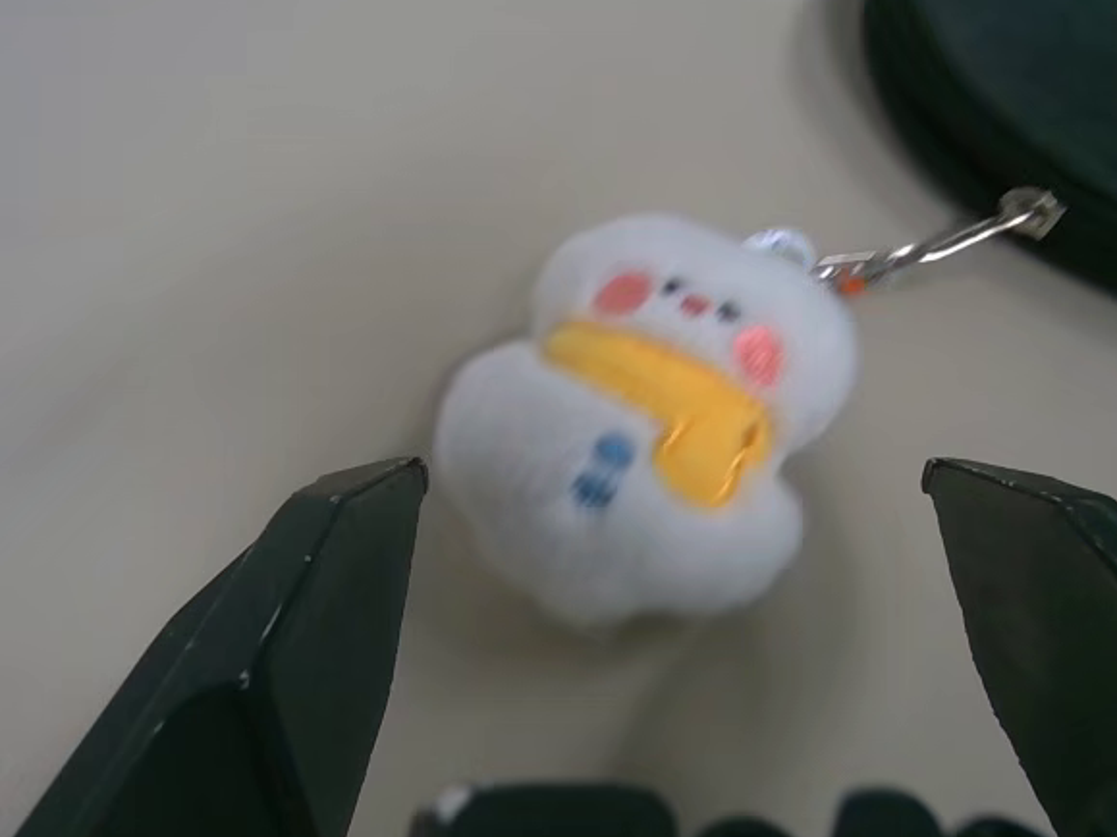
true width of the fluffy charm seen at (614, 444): 5.2 centimetres
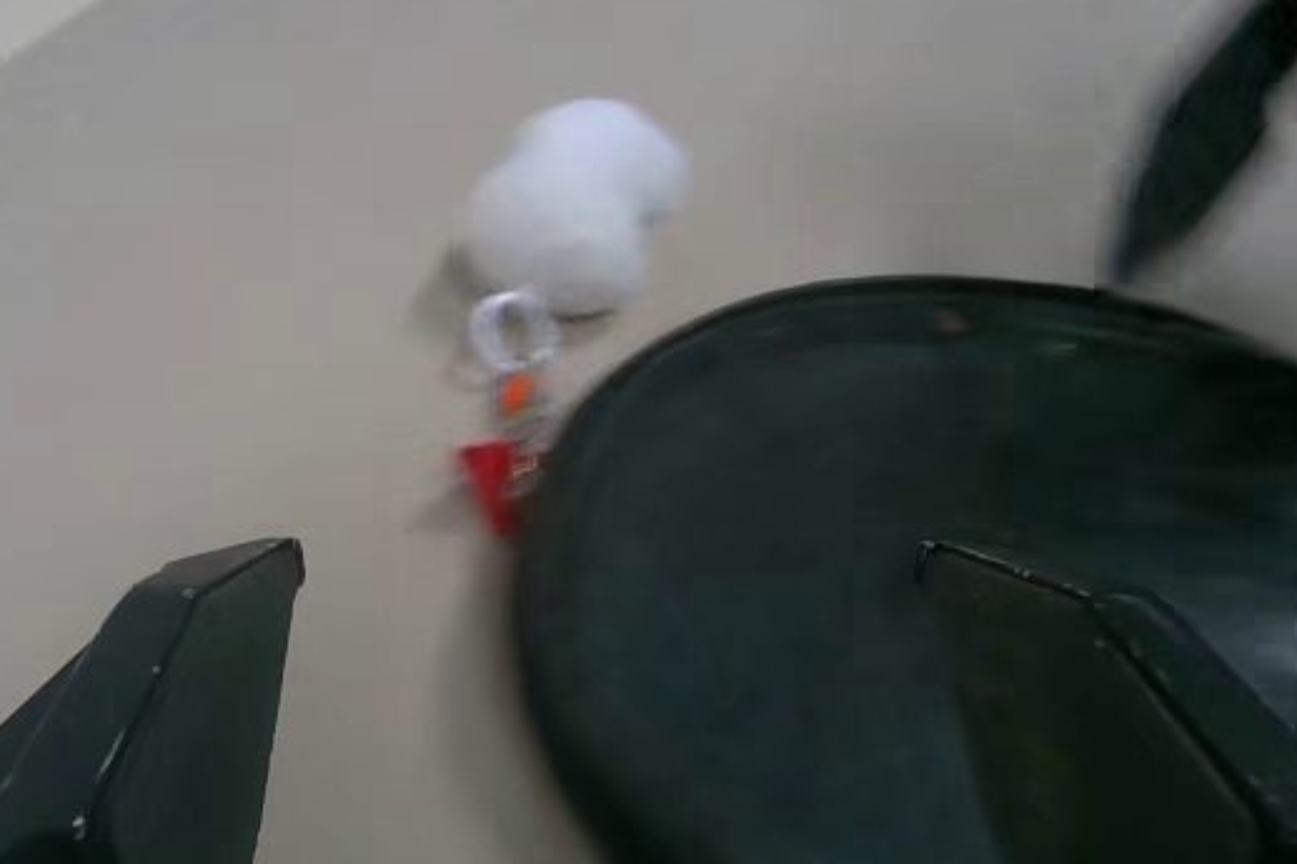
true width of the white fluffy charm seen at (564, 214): 4.6 centimetres
